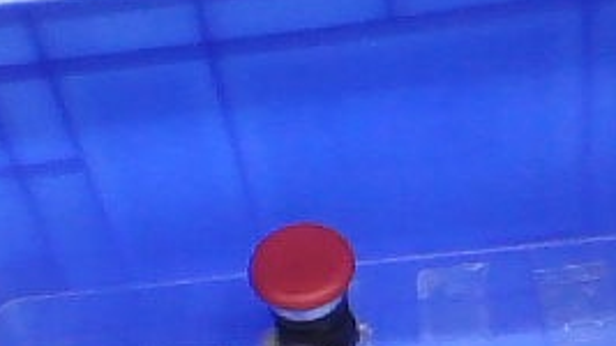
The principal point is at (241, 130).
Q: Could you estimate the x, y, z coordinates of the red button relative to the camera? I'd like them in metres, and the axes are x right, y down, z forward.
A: (0.022, 0.049, 0.408)
